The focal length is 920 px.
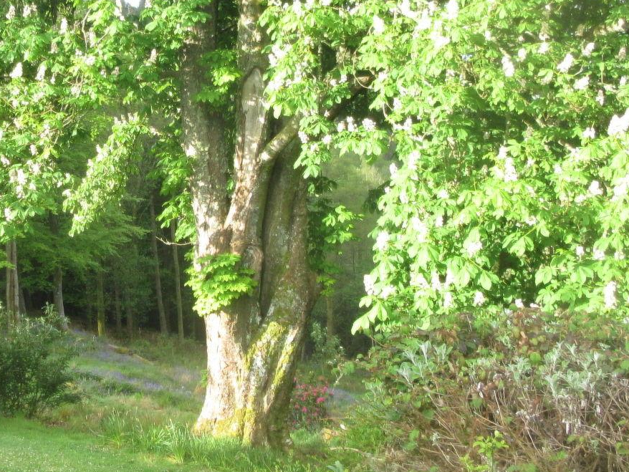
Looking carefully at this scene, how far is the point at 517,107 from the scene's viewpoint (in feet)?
24.6

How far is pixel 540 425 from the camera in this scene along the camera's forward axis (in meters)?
4.56

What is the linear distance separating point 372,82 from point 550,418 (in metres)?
4.73

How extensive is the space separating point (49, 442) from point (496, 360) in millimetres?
7520

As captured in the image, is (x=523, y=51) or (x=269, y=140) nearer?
(x=523, y=51)

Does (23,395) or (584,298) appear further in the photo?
(23,395)

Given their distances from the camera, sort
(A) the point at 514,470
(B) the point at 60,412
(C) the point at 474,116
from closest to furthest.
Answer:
(A) the point at 514,470 → (C) the point at 474,116 → (B) the point at 60,412

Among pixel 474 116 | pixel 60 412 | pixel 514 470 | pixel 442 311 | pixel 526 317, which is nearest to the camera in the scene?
pixel 514 470

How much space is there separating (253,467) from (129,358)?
64.5ft

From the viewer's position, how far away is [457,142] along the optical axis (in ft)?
25.3

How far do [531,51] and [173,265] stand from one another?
1413 inches

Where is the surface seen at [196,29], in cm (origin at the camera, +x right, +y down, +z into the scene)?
(-135, -238, 1035)

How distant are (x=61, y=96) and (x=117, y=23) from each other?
913 millimetres

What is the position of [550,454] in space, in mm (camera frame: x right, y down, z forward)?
(1008, 945, 4342)

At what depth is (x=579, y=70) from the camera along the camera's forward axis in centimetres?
816

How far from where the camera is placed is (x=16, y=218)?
8606mm

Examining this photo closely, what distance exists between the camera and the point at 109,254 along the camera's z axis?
1166 inches

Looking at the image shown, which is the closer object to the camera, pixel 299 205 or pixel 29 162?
pixel 29 162

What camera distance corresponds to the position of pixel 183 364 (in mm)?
30767

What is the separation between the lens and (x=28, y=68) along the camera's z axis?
379 inches

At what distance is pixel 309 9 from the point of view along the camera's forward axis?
839 cm

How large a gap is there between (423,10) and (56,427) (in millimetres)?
8050

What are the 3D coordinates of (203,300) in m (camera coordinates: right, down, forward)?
(-1.21, 0.69, 9.96)
